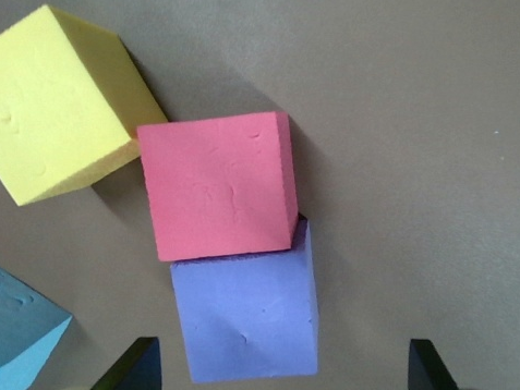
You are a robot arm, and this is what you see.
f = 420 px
my fingertips and the purple block at 249,313, less than 0.045 m apart? Return a boolean. Answer: True
